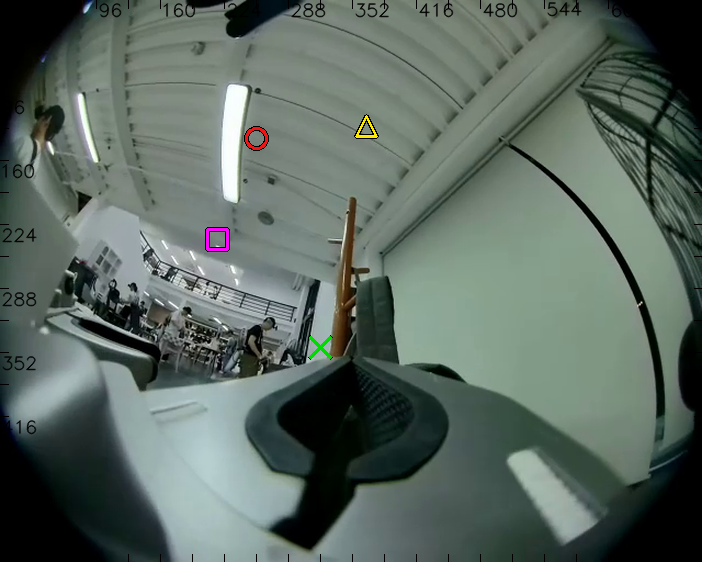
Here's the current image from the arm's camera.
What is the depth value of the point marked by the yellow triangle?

1.17 metres

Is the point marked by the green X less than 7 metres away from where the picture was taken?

yep

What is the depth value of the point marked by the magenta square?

2.29 metres

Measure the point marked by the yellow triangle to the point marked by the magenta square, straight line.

2.73 metres

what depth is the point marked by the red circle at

1.24 metres

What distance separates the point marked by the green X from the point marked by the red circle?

3.07 metres

